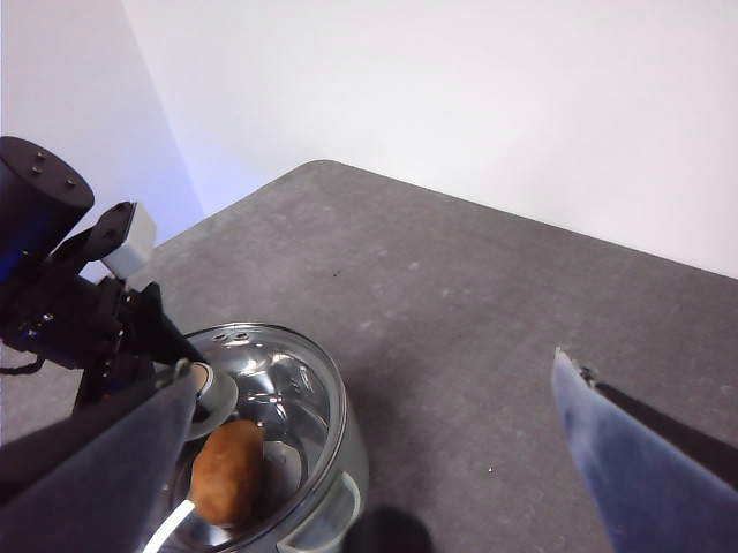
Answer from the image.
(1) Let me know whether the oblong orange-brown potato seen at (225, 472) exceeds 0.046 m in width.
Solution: yes
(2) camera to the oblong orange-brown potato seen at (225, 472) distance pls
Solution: around 0.442 m
